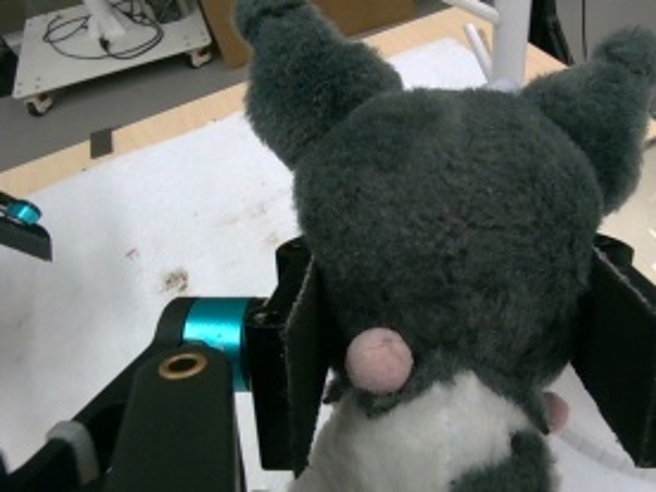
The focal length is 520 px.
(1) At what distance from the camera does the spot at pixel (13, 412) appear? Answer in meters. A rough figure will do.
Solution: 0.33 meters
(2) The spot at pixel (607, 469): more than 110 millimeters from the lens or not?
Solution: yes
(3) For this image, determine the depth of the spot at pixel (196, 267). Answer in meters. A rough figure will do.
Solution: 0.38 meters
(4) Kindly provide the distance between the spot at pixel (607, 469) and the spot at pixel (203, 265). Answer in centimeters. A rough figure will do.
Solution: 28 centimeters
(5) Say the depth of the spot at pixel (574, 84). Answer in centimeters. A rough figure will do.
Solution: 9 centimeters
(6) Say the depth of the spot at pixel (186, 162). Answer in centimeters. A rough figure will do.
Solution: 47 centimeters
